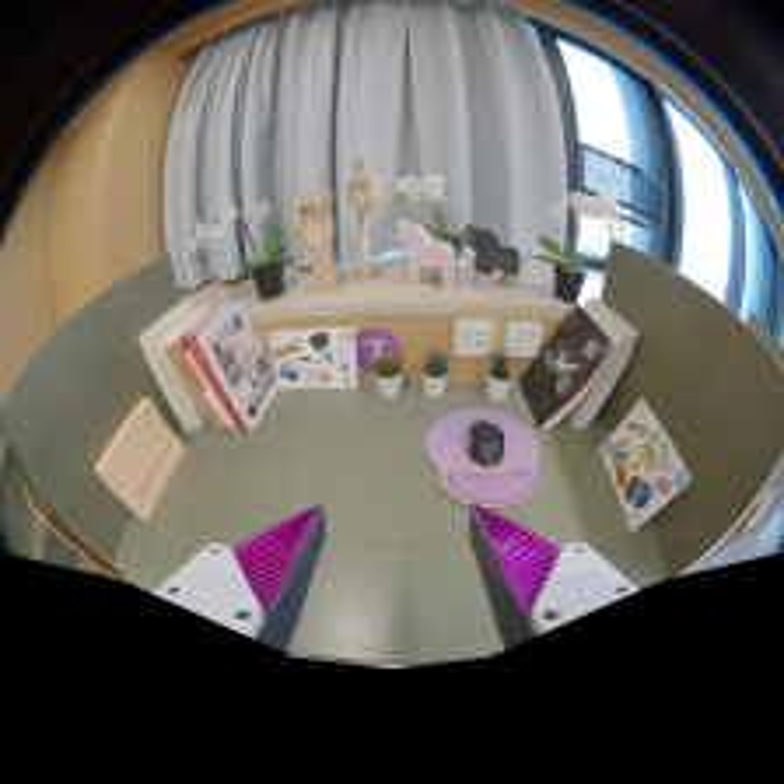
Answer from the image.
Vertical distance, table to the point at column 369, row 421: 0.0 cm.
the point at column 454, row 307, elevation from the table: 19.5 cm.
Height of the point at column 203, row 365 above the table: 17.3 cm.
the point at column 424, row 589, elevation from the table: 0.0 cm.
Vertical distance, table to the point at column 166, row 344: 23.2 cm.
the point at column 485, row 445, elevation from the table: 4.2 cm.
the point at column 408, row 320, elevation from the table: 16.5 cm.
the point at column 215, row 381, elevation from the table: 13.7 cm.
